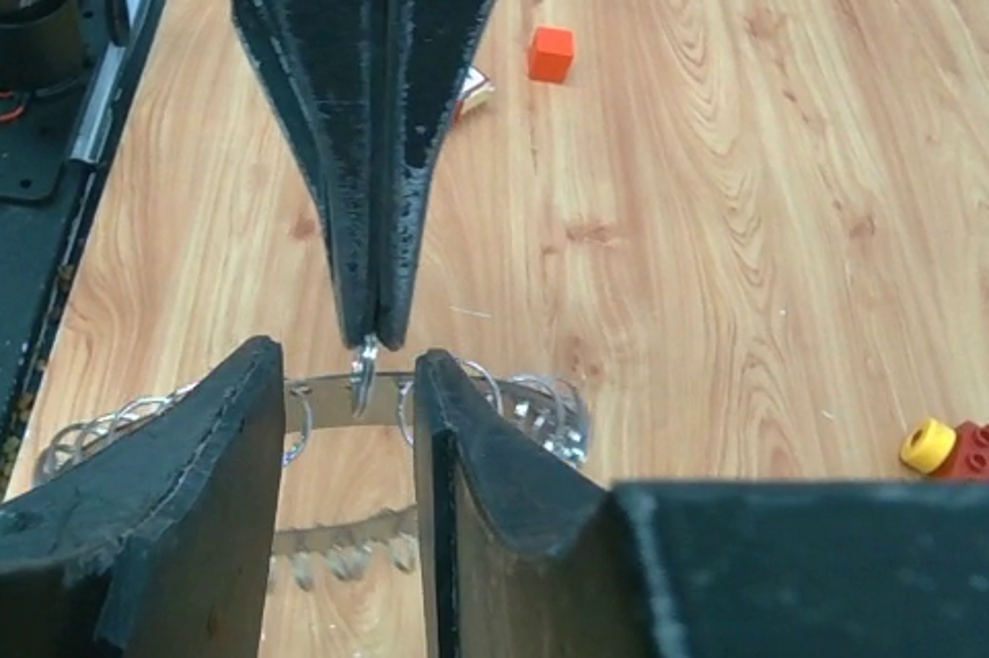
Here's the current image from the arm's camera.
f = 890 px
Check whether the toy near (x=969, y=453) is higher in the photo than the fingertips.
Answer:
No.
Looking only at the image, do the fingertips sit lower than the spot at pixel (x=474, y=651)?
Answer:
No.
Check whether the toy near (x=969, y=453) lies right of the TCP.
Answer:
yes
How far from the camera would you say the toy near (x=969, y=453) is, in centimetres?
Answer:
Close to 43.4 centimetres.
